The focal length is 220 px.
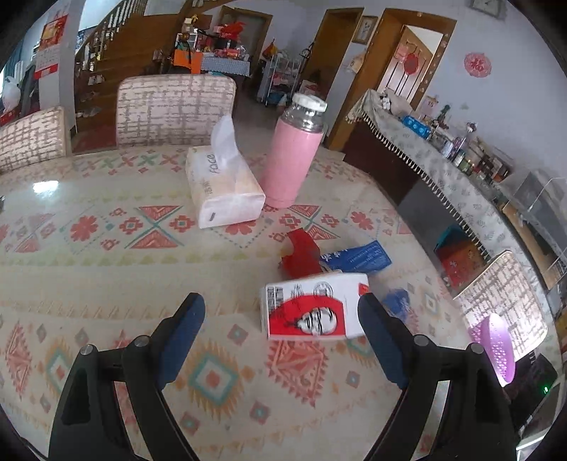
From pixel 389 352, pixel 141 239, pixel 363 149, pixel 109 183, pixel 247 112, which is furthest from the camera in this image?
pixel 247 112

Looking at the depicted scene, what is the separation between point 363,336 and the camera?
24.9 cm

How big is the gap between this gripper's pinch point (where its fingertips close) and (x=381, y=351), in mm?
70

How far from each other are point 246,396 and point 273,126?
298.9 centimetres

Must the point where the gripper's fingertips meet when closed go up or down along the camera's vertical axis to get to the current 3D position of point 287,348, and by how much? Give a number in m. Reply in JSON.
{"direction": "down", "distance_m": 0.088}

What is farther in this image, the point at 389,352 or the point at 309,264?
the point at 309,264

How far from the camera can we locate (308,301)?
0.657ft

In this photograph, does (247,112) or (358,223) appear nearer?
(358,223)

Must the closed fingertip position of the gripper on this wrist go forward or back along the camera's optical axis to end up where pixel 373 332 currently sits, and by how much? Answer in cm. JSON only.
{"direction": "back", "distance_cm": 4.2}

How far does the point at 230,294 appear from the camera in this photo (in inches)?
9.54

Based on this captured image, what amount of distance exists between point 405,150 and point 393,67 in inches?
72.07

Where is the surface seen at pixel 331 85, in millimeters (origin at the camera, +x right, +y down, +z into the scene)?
(666, -2027, 2369)

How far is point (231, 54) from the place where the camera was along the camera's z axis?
186.6 cm

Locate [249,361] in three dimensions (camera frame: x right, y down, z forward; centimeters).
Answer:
(-3.4, 13.0, 19.7)

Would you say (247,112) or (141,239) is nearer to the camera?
(141,239)

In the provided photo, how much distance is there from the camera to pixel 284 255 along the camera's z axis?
11.93 inches

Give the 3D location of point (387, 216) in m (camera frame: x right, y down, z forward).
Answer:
(0.245, -0.045, 0.464)

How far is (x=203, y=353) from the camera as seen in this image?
188 millimetres

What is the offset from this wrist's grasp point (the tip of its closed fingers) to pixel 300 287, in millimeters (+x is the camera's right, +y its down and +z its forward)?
(18, 15, 74)

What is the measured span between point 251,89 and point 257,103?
2.110ft

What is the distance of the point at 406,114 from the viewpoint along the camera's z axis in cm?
120.4

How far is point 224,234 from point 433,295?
15.51 inches

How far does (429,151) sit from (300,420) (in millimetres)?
1314

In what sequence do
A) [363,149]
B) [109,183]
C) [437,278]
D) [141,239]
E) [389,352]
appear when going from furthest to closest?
[363,149] > [437,278] > [109,183] > [141,239] > [389,352]

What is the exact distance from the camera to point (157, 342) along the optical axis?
0.224ft

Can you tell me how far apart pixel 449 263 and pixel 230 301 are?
136.9 centimetres

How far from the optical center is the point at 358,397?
0.19 metres
